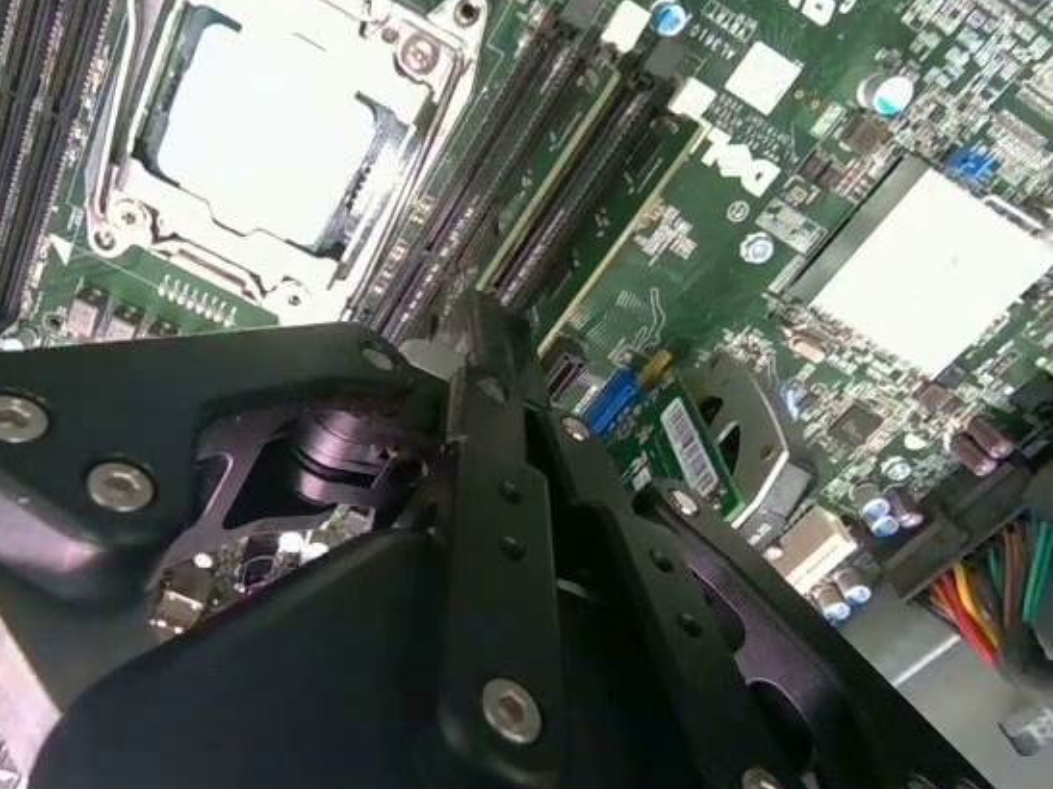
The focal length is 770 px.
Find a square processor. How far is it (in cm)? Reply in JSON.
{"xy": [926, 266], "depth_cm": 18.6}
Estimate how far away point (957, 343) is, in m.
0.20
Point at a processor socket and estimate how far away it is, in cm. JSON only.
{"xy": [293, 99], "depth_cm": 17.5}
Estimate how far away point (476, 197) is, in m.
0.19
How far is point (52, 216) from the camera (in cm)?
19.9
